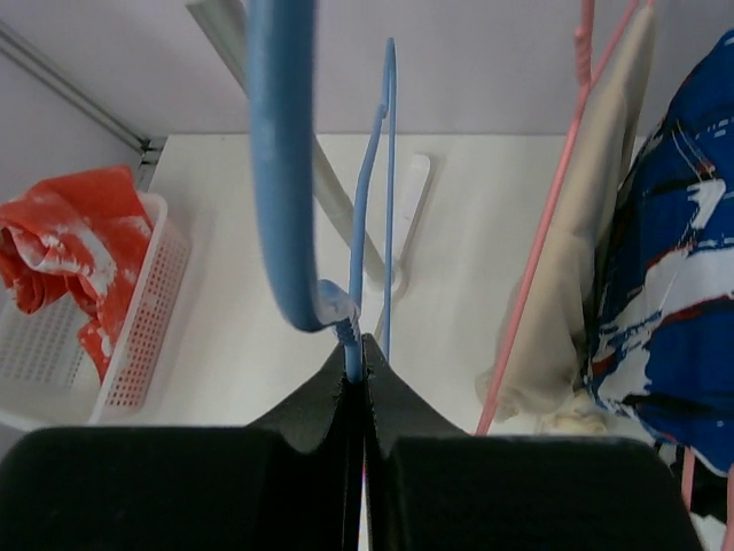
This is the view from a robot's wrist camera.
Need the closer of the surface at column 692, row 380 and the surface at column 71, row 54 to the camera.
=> surface at column 692, row 380
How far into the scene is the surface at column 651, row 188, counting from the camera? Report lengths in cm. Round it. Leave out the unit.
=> 30
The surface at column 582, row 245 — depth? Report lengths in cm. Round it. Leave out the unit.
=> 29
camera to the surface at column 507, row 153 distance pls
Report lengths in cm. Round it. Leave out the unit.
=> 60
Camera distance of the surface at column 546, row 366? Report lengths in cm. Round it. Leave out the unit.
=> 30
